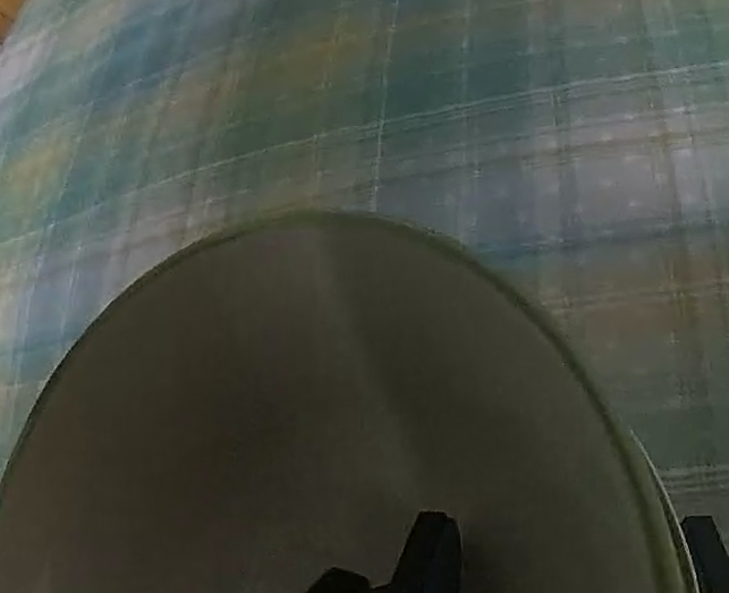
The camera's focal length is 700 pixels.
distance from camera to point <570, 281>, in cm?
18.8 centimeters

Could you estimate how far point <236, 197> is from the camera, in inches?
10.2 inches

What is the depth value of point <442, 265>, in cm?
9.4 centimeters

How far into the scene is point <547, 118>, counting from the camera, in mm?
214 millimeters

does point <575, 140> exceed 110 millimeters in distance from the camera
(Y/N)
Y

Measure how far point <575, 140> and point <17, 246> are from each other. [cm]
26.9 centimeters

